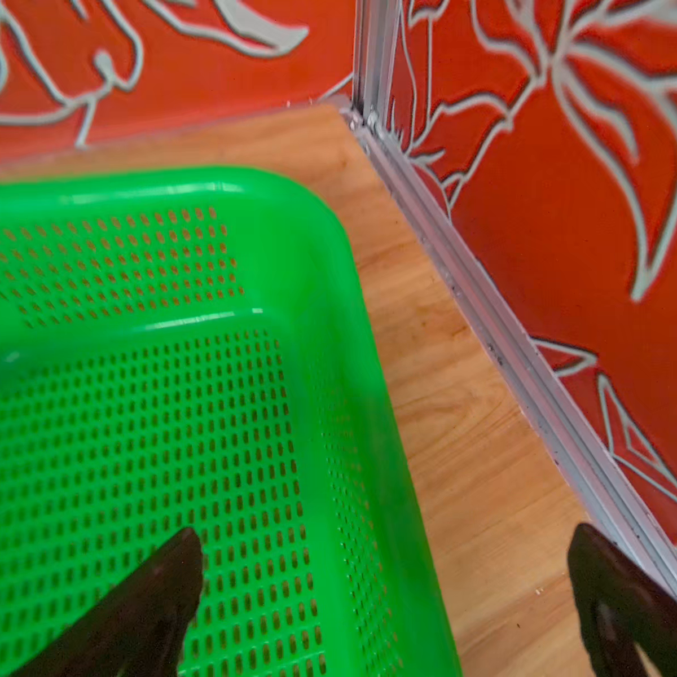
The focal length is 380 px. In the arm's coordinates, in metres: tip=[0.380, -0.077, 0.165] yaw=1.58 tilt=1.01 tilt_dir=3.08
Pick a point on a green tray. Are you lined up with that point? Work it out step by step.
Green tray: at (120, 193)
Going straight down, the gripper lands at: (369, 558)
Offset right in the image: about -0.146 m
Offset up in the image: about 0.163 m
Image right, in the arm's axes = (cos(yaw), sin(yaw)) = (cos(1.58), sin(1.58)) = (-0.009, 1.000)
Image up, in the arm's axes = (-sin(yaw), cos(yaw)) = (-1.000, -0.009)
Move = offset right * image right + offset up * image up = -0.146 * (-0.009, 1.000) + 0.163 * (-1.000, -0.009) = (-0.162, -0.147) m
Goal = tip + move = (0.380, -0.077) + (-0.162, -0.147) = (0.218, -0.224) m
Length of the move = sqrt((-0.162)^2 + (-0.147)^2) = 0.219 m
Lined up (within 0.02 m)? 0.219 >= 0.02, so no
